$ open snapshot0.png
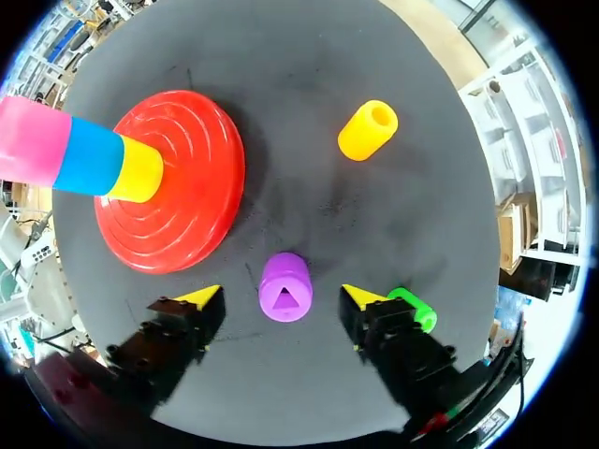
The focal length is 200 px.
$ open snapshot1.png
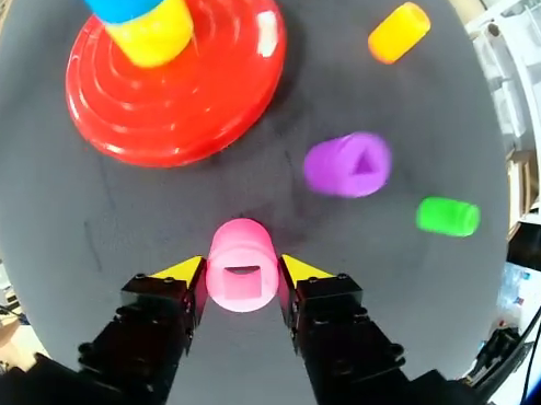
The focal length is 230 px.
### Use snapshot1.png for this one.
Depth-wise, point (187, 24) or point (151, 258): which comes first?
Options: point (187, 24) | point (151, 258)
point (187, 24)

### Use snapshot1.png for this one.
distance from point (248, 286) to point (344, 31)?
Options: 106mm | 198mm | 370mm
198mm

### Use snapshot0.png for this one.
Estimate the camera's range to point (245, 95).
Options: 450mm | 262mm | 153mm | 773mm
153mm

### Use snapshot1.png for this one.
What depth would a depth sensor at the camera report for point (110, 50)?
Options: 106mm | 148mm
106mm

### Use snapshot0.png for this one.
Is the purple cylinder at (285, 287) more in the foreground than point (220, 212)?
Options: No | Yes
Yes

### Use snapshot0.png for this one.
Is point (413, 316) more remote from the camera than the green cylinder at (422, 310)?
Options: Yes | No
No

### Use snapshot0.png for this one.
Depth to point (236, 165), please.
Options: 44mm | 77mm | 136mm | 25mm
136mm

